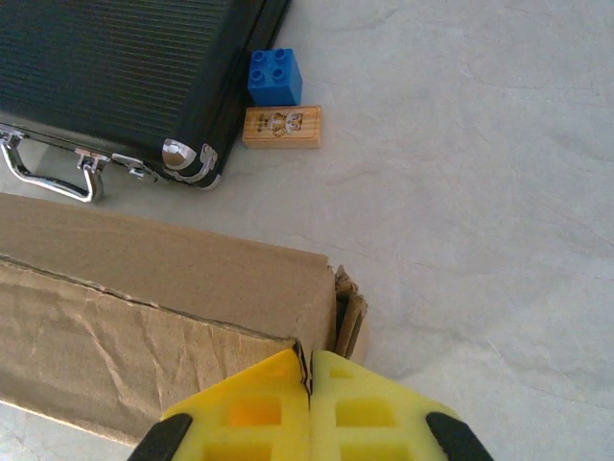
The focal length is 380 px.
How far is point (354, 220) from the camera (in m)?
0.27
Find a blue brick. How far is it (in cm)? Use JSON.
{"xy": [273, 76], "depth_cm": 26.6}
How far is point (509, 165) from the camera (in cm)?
26.0
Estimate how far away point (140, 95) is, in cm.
25.6
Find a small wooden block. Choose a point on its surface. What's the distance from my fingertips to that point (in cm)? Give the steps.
Where the fingertips would meet: at (308, 374), depth ≈ 9.3 cm
Small wooden block: at (281, 128), depth ≈ 28.7 cm
Ahead = object depth − fingertip depth = 28.7 − 9.3 = 19.4 cm
Right of the fingertips ≈ -1.7 cm
Down from the fingertips ≈ -11.4 cm
Distance = √(ahead² + right² + down²) = √(19.4² + (-1.7)² + (-11.4)²) = 22.6 cm
